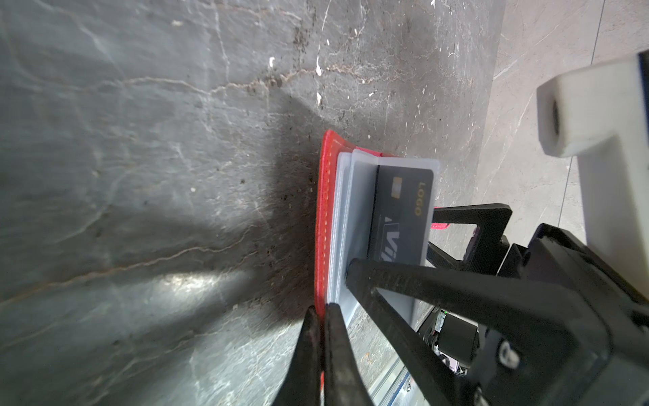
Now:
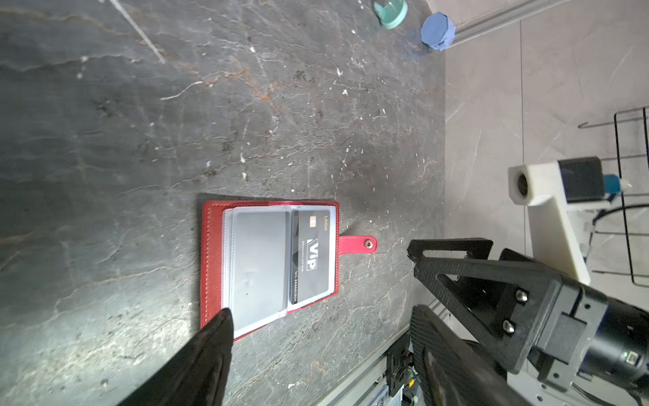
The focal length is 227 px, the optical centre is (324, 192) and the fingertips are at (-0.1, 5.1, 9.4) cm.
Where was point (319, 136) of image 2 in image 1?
[402, 61]
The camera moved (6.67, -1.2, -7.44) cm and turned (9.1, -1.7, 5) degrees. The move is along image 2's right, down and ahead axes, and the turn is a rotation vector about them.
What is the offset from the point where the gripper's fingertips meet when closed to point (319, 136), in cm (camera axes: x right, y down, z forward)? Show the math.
In image 1: (402, 61)
Lens distortion: small
Without the rotation = (402, 61) rotated by (-9.1, 1.7, -5) degrees = (394, 98)
Disparity in x = 394 - 319 = 75 px
Pixels from centre = 394 - 324 = 70 px
Depth = (focal length * move right - pixels from centre * move ahead) / disparity = (227 * 6.67 - 70 * (-7.44)) / 75 = (1514.09 - (-520.8)) / 75 = 2034.89 / 75 = 27.1 cm
Right of the camera: about -0.6 cm
Down from the camera: about -6.2 cm
From the fingertips = (right, down, depth) - fingertips = (-0.6, -6.2, 27.1) - (-0.1, 5.1, 9.4) = (-0.5, -11.3, 17.7) cm
Between the fingers? no
